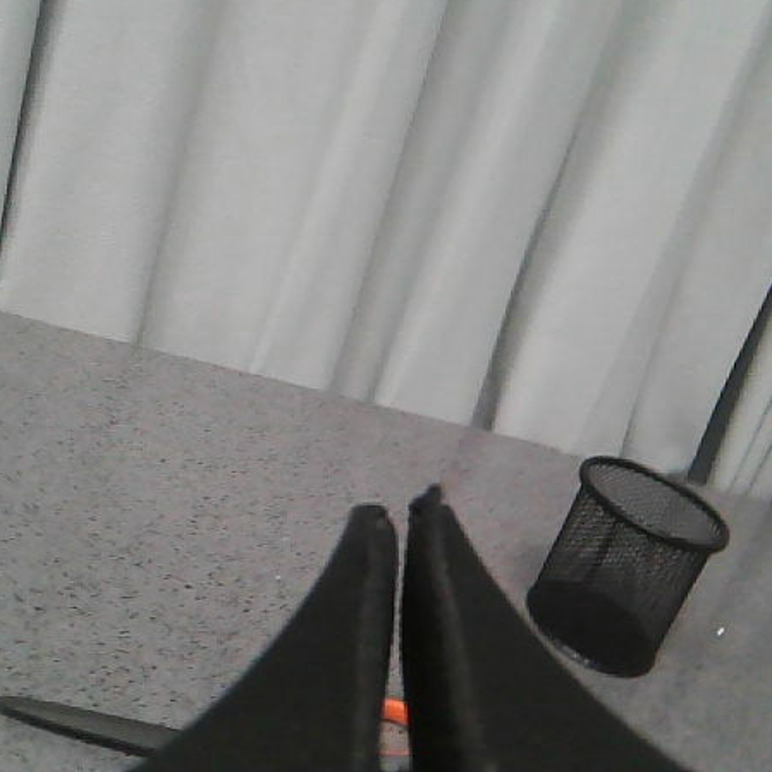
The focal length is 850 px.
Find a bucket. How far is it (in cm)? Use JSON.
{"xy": [628, 563], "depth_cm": 46.8}
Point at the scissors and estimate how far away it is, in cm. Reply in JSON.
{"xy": [79, 726], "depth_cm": 32.9}
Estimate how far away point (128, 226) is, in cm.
61.9
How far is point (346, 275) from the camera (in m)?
0.666
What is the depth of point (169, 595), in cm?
42.0
